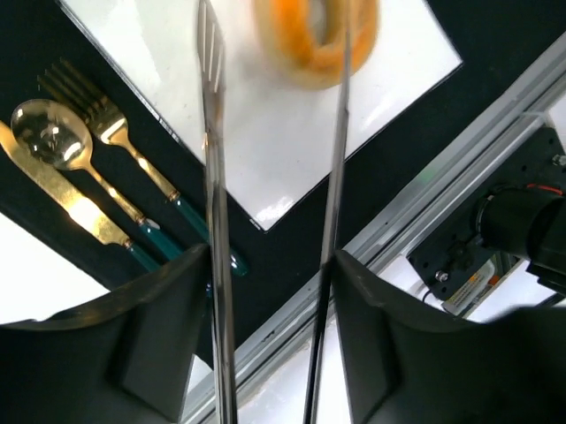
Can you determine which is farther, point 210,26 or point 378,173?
point 378,173

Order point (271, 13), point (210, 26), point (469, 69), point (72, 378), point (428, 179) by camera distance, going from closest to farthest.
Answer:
1. point (72, 378)
2. point (271, 13)
3. point (210, 26)
4. point (469, 69)
5. point (428, 179)

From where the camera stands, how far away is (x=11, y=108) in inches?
8.47

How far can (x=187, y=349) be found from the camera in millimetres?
120

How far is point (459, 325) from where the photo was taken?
0.07m

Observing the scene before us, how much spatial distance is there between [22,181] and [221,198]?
0.13 meters

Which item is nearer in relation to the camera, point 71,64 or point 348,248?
point 71,64

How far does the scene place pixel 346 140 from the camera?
276 mm

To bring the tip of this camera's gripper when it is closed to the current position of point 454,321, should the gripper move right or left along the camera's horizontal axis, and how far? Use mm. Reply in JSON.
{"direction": "right", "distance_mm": 42}

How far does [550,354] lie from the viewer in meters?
0.03

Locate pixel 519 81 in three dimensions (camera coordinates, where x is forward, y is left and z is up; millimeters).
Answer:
(318, -219, 124)

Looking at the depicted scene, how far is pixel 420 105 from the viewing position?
287 millimetres

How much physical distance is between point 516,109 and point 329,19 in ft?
0.74

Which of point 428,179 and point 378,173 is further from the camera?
point 428,179

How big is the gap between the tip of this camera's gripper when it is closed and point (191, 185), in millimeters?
131

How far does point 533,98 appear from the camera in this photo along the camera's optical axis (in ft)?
1.12

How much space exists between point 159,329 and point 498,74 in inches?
13.50

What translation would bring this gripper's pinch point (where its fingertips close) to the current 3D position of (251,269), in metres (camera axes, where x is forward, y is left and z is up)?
(0.137, 0.020, -0.028)

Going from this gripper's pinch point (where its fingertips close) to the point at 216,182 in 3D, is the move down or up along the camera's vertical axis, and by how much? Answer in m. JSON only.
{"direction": "up", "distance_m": 0.041}

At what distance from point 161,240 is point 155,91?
105 mm

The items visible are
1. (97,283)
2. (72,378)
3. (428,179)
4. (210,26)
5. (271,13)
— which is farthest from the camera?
(428,179)

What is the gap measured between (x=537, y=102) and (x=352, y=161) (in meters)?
0.22

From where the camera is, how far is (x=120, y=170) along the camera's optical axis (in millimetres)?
243

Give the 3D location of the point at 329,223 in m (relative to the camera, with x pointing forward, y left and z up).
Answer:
(0.294, -0.039, -0.006)

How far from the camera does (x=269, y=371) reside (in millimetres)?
322

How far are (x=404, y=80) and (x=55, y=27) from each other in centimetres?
24.6

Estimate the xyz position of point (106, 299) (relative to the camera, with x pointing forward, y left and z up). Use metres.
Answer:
(0.089, 0.045, -0.022)
